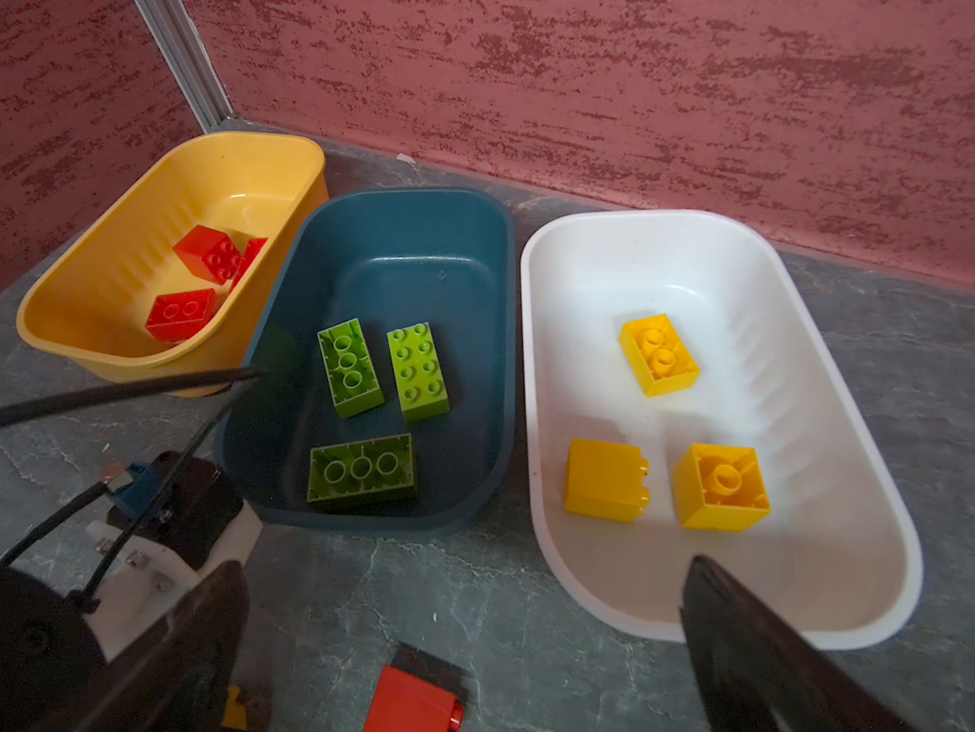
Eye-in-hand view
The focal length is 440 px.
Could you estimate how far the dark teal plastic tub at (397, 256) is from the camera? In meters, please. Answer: 0.394 m
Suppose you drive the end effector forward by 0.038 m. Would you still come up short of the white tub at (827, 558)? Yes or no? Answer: Yes
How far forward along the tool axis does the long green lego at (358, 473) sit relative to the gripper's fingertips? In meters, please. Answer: 0.148 m
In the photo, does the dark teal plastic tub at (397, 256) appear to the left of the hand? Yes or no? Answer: Yes
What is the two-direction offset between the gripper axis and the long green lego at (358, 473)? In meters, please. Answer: Left by 0.059 m and down by 0.108 m
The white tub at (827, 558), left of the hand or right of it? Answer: Right
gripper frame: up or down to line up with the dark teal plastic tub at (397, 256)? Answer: Down
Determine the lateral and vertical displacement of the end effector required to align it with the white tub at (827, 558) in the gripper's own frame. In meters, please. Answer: Right by 0.189 m and down by 0.108 m
